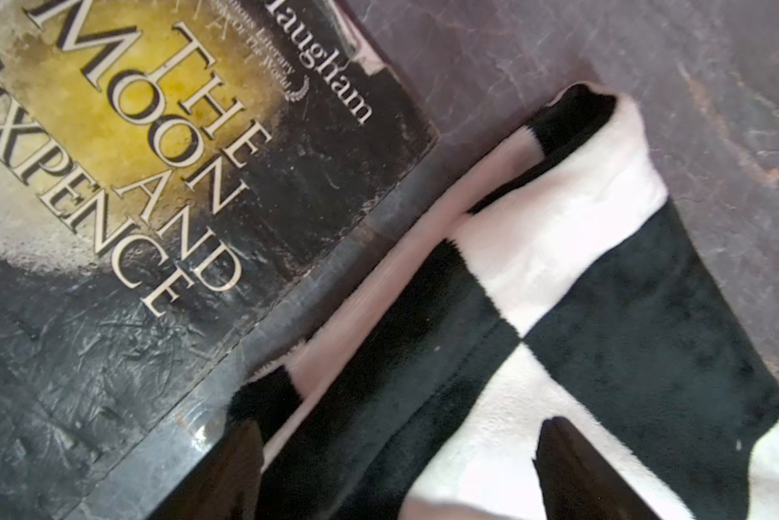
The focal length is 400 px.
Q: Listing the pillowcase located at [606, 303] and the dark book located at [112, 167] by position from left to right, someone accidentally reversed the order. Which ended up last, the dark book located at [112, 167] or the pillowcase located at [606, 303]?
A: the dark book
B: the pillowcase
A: A
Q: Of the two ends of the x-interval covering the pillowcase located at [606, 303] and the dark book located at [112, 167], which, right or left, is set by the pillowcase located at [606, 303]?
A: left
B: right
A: B
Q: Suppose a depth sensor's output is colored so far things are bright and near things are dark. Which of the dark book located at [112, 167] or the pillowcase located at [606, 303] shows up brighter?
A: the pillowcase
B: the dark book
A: A
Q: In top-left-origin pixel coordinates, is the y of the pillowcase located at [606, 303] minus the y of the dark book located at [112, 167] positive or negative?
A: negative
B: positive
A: B
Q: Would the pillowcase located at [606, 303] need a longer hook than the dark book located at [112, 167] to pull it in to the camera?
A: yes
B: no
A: A
